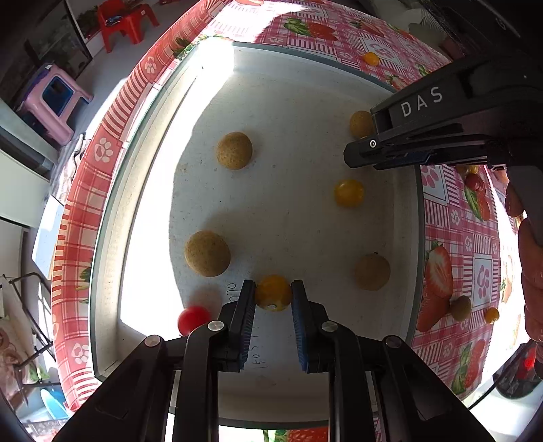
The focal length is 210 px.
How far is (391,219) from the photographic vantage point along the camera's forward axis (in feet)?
0.503

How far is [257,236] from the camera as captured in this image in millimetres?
136

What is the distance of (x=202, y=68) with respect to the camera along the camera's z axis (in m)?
0.159

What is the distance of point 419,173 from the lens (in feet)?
0.439

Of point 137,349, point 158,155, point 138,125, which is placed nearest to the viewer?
point 137,349

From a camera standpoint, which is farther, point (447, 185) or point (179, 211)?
point (447, 185)

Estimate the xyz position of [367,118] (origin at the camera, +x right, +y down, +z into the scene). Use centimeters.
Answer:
(7.9, -9.5, 14.5)

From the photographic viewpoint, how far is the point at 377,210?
15.3 cm

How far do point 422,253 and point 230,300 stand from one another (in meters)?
0.136

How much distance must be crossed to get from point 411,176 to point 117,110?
0.237 meters

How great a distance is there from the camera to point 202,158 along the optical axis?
0.141m

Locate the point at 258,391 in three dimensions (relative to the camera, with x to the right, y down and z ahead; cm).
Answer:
(-1.1, 11.4, 11.8)

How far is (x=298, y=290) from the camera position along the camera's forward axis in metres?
0.106

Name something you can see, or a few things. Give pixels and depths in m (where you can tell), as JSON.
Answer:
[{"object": "white tray", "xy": [142, 190], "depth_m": 0.134}, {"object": "pink stool", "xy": [54, 99]}, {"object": "red chair", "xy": [125, 20]}, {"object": "yellow tomato", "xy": [273, 293], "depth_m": 0.114}, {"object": "red tomato", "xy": [192, 319], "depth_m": 0.107}]

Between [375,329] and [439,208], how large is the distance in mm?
141

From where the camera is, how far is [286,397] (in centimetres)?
11.9

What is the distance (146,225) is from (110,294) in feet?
0.185

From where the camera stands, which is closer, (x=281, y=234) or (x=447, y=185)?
(x=281, y=234)
